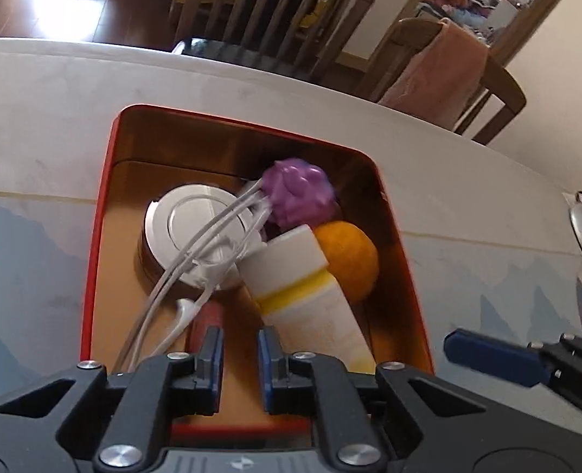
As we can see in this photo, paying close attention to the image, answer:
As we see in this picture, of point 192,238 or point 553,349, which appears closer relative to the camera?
point 553,349

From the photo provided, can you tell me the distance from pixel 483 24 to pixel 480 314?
3259 millimetres

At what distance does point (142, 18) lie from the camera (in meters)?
1.668

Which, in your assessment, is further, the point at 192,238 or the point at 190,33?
the point at 190,33

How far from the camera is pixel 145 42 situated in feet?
5.156

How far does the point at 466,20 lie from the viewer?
2769mm

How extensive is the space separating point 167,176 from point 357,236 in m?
0.134

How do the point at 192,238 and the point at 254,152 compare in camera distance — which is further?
the point at 254,152

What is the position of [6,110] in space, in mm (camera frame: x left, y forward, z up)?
(214, 244, 98)

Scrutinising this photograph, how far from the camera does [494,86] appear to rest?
892mm

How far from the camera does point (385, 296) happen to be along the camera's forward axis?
26.0 cm

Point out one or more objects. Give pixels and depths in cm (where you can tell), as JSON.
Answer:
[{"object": "purple toy", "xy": [297, 195], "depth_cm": 25.2}, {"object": "red tin tray", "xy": [94, 257], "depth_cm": 16.2}, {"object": "yellow band", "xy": [296, 292]}, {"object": "round silver tin", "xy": [186, 219], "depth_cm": 23.1}, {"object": "red stick", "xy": [205, 317]}, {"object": "white earphone cable", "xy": [191, 247]}]

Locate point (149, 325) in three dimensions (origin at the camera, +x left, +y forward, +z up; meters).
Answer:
(0.076, 0.208, -0.049)

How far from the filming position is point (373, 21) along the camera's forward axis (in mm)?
1892

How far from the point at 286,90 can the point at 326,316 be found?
281 mm

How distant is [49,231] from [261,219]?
0.133 metres

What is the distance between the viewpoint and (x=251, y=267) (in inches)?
7.86

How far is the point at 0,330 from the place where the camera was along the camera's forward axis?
0.575 feet
